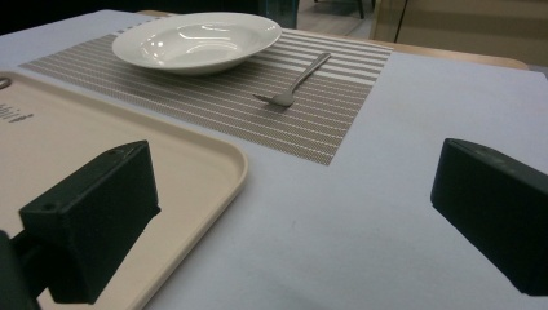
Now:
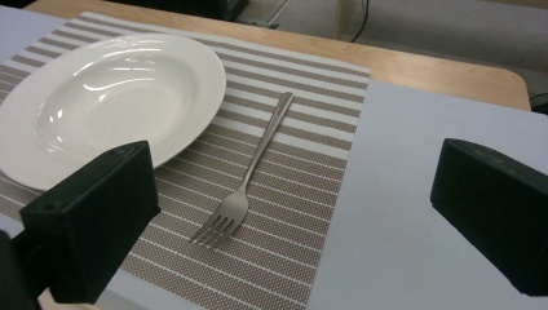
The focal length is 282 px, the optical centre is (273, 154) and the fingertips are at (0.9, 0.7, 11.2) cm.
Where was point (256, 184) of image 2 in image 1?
[300, 92]
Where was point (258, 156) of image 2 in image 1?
[301, 79]
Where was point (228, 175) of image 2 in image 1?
[277, 87]
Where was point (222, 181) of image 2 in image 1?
[273, 89]
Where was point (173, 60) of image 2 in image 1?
[244, 27]
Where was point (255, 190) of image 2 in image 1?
[298, 94]
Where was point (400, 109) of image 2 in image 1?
[417, 65]
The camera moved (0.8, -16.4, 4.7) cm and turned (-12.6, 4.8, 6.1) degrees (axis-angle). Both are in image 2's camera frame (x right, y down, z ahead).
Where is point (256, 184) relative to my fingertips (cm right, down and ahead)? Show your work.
In image 1: (300, 92)
Lens distortion: small
Without the rotation = (300, 92) rotated by (12.6, -4.8, -6.1) degrees = (267, 21)
Parallax in y = 21 - 184 = -163 px
Pixels from centre = 21 - 154 = -133 px
Depth = (focal length * move down - pixels from centre * move ahead) / parallax = (282 * (-16.4) - (-133) * 4.7) / (-163) = (-4624.8 - (-625.1)) / (-163) = -3999.7 / (-163) = 24.5 cm
Right of the camera = (x - centre x) * depth / focal length = (256 - 273) * 24.5 / 282 = -1.5 cm
Down from the camera = (y - centre y) * depth / focal length = (184 - 154) * 24.5 / 282 = 2.6 cm
From the fingertips = (right, down, depth) - fingertips = (-1.5, 2.6, 24.5) - (0.9, 0.7, 11.2) = (-2.4, 1.9, 13.3) cm
Would the fingertips close on that exact spot? no
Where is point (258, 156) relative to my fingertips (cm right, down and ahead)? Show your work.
In image 1: (301, 79)
Lens distortion: small
Without the rotation = (301, 79) rotated by (12.6, -4.8, -6.1) degrees = (266, 6)
Parallax in y = 6 - 156 = -150 px
Pixels from centre = 6 - 154 = -148 px
Depth = (focal length * move down - pixels from centre * move ahead) / parallax = (282 * (-16.4) - (-148) * 4.7) / (-150) = (-4624.8 - (-695.6)) / (-150) = -3929.2 / (-150) = 26.2 cm
Right of the camera = (x - centre x) * depth / focal length = (258 - 273) * 26.2 / 282 = -1.4 cm
Down from the camera = (y - centre y) * depth / focal length = (156 - 154) * 26.2 / 282 = 0.2 cm
From the fingertips = (right, down, depth) - fingertips = (-1.4, 0.2, 26.2) - (0.9, 0.7, 11.2) = (-2.3, -0.5, 15.0) cm
Would the fingertips close on that exact spot? no
